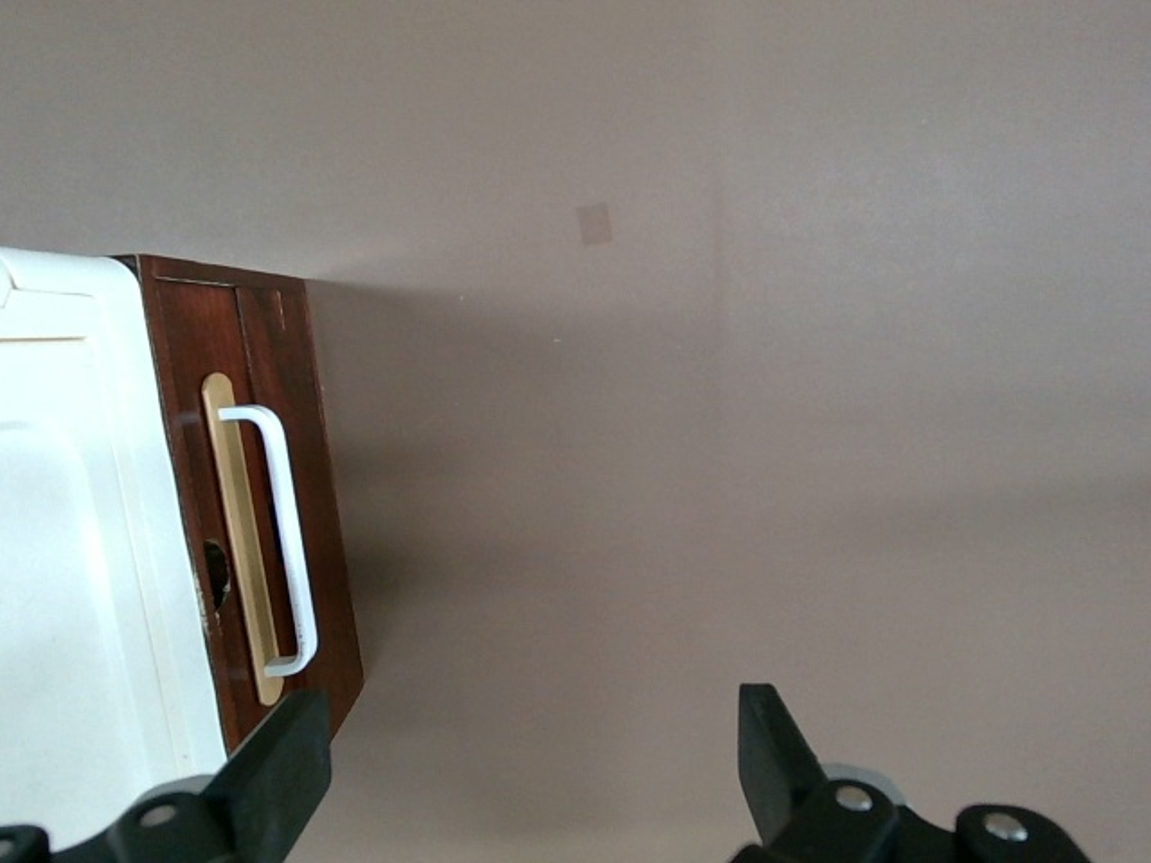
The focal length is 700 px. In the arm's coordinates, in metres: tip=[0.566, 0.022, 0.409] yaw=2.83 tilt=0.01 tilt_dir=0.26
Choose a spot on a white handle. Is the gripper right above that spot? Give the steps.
White handle: at (281, 666)
Going straight down, the gripper lands at: (567, 419)
Gap right in the image: about -0.179 m
Gap up in the image: about -0.133 m
Image right, in the arm's axes = (cos(yaw), sin(yaw)) = (cos(2.83), sin(2.83)) = (-0.952, 0.307)
Image up, in the arm's axes = (-sin(yaw), cos(yaw)) = (-0.307, -0.952)
Move = gap right * image right + gap up * image up = -0.179 * (-0.952, 0.307) + (-0.133) * (-0.307, -0.952) = (0.211, 0.072) m
New position = tip + move = (0.566, 0.022) + (0.211, 0.072) = (0.777, 0.094) m
Distance to move = sqrt(0.211^2 + 0.072^2) = 0.223 m
Lined up (within 0.02 m)? 0.223 >= 0.02, so no
